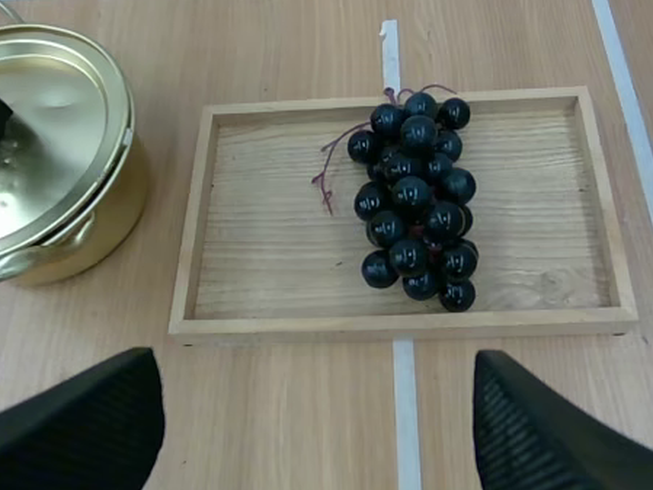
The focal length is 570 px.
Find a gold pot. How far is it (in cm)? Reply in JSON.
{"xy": [29, 210], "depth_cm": 30.5}
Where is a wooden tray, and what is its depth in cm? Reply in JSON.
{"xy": [268, 274], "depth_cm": 34.8}
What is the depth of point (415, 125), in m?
0.315
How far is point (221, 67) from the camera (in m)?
0.434
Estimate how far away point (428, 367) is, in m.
0.323
